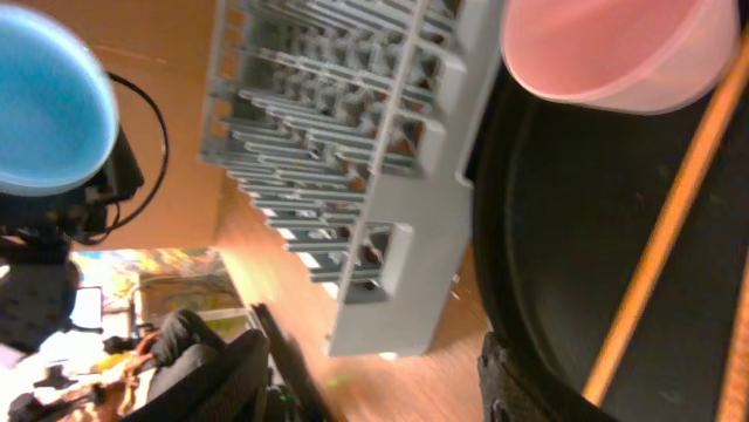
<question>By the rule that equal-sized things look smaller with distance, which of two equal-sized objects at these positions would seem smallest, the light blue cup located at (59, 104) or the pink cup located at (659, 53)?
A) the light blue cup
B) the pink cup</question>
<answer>A) the light blue cup</answer>
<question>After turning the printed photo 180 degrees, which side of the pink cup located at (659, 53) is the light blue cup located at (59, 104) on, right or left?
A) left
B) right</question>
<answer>B) right</answer>
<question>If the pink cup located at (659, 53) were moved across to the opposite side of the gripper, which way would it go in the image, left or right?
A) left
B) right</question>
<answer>A) left</answer>
